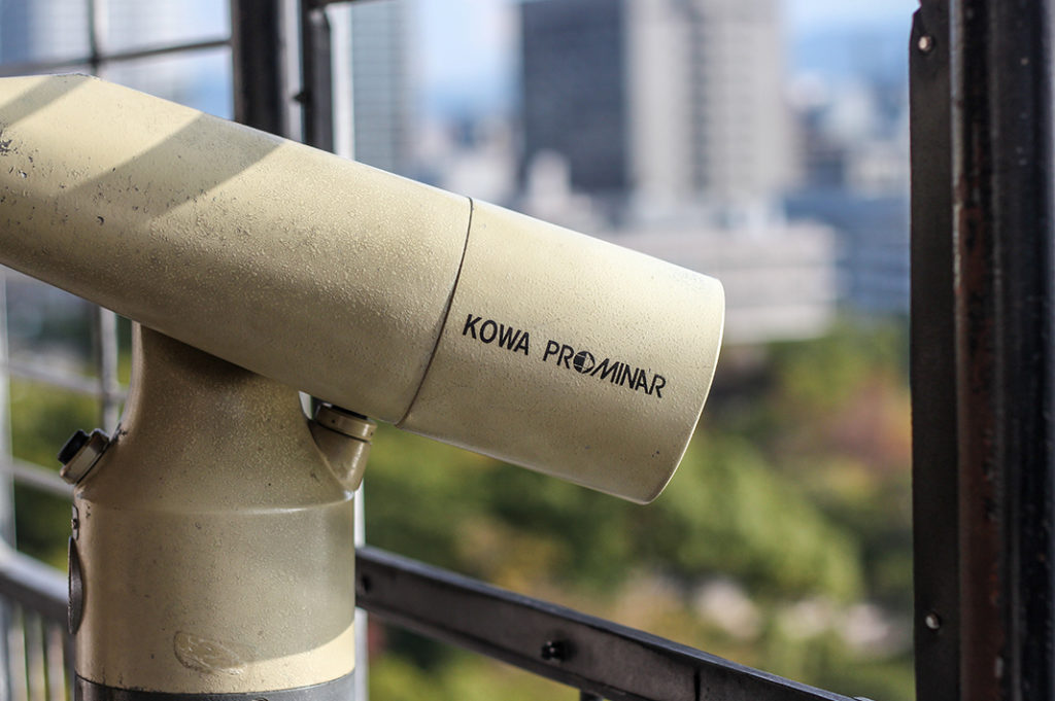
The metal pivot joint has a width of 14 cm.
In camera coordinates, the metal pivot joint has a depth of 85 cm.
